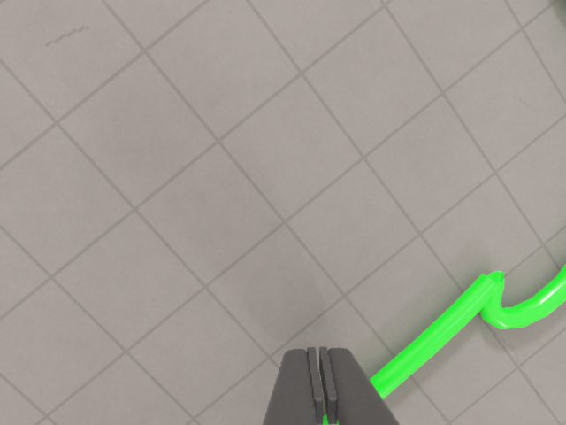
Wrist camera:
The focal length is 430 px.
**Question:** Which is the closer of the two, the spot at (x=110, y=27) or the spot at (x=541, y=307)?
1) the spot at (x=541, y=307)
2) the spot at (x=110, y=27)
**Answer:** 2

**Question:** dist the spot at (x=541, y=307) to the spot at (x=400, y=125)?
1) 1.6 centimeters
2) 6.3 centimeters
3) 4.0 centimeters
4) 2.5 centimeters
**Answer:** 2

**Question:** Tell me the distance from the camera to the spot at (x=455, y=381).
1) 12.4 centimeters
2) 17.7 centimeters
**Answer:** 1

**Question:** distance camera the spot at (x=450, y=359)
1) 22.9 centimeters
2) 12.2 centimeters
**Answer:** 2

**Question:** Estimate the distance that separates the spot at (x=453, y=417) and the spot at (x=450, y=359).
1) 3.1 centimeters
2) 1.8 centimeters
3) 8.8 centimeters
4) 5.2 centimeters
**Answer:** 2

